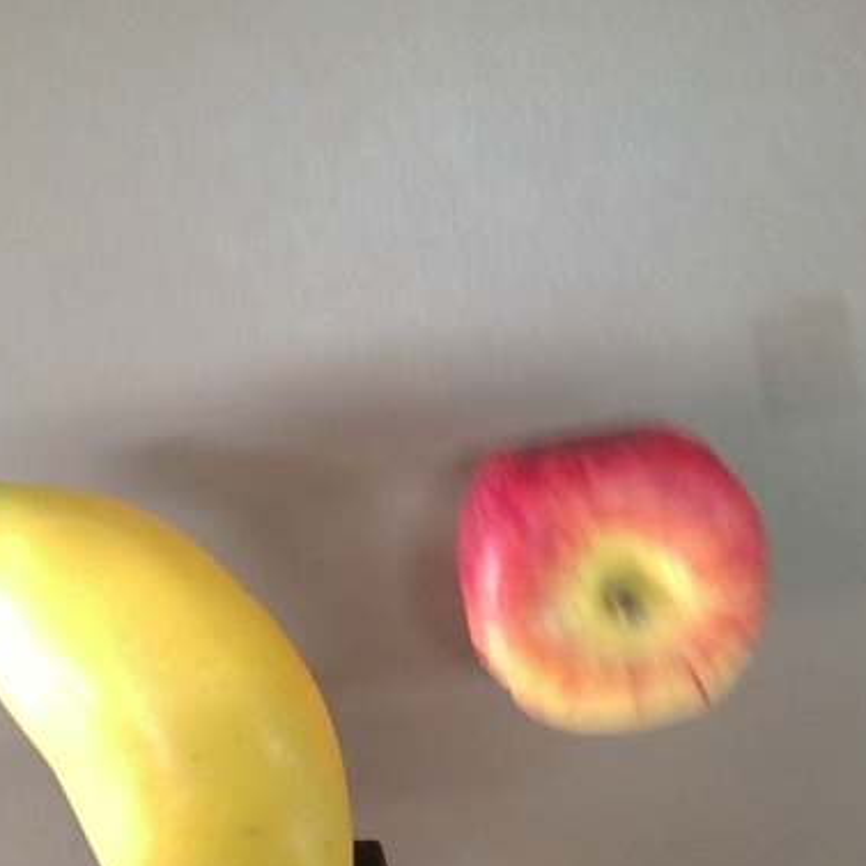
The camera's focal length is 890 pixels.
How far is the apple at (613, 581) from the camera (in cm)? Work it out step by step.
Actual span ≈ 6.3 cm
Opposite edges: (466, 605), (765, 557)
Span in pixels = √((765 - 466)² + (605 - 557)²) = 303 px
Distance = focal length · actual span / span in pixels = 890 · 6.3 / 303 = 18.5 cm
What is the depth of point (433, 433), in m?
0.24
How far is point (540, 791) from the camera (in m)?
0.26
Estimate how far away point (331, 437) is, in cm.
24.1
